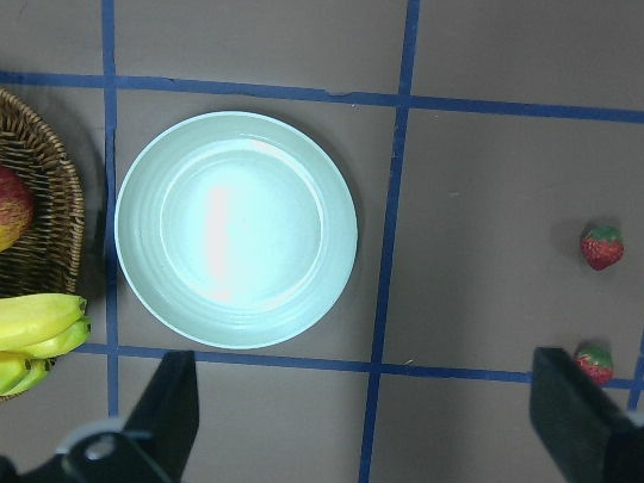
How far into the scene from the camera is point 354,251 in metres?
0.458

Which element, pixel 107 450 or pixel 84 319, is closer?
pixel 107 450

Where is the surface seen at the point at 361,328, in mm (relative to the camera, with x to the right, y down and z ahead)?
(36, 77, 499)

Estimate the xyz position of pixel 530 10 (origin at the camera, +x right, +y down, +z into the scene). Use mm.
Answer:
(162, -181, 429)

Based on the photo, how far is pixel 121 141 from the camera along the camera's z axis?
461 millimetres

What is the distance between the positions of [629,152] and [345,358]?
297 millimetres

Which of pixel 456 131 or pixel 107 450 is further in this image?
pixel 456 131

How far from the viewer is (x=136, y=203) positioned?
455 millimetres

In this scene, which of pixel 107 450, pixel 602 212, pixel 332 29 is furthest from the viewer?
pixel 602 212

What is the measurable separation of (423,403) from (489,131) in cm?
25.1

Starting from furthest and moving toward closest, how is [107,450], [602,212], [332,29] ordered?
[602,212], [332,29], [107,450]

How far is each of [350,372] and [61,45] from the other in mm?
368

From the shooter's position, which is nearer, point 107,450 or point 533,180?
point 107,450

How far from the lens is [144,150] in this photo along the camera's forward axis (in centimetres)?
43.5

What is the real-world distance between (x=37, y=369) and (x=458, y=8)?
0.436 metres

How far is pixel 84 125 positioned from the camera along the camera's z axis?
0.458m

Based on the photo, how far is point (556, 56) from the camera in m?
0.438

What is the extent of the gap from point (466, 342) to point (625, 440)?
1.329ft

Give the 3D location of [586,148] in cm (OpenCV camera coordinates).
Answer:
(21.7, -7.7, 45.6)

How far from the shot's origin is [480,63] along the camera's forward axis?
1.445ft

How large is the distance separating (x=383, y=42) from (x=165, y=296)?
0.276 m

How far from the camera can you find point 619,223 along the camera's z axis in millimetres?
471

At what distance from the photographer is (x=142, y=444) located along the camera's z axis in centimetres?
11.0
